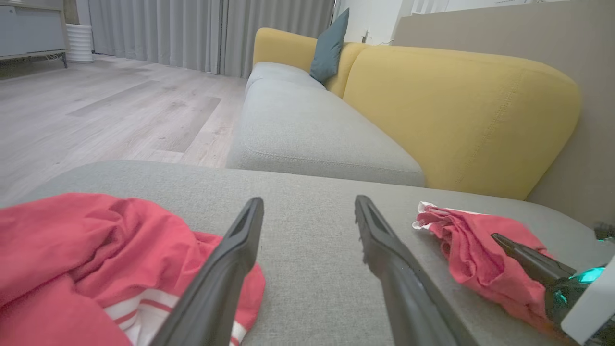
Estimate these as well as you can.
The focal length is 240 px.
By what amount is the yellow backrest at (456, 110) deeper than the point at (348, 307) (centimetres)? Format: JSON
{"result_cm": 44.8}
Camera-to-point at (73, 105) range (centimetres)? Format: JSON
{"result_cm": 137.1}
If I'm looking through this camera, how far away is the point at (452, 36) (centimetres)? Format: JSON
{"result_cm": 110.1}
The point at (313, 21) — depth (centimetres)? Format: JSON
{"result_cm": 310.8}
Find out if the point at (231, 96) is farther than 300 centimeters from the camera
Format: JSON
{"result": false}
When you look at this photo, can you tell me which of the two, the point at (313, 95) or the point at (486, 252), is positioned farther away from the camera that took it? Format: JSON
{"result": "point at (313, 95)"}
